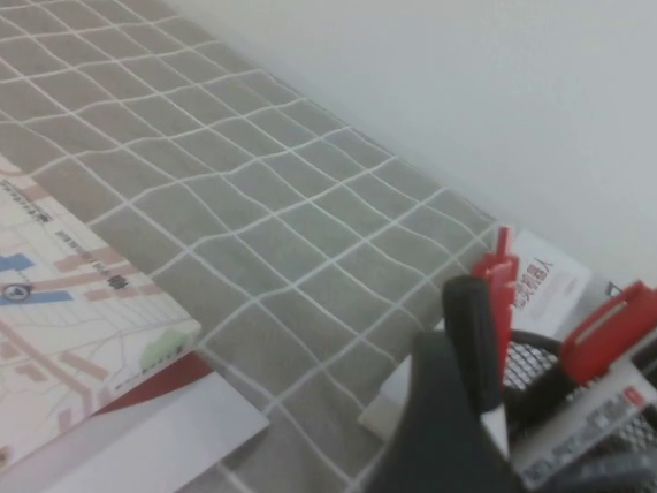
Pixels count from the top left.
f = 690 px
**Checking: how far is the point at column 193, row 263 from my camera right now?
[a] 217 millimeters [b] 370 millimeters [c] 127 millimeters**
b

**Please verify whether the lens is less than 600 millimeters from the point at column 330, row 217.
[a] Yes [b] No**
a

**What depth would a depth sensor at the camera report for the point at column 300, row 63?
[a] 595 millimeters [b] 894 millimeters [c] 396 millimeters**
a

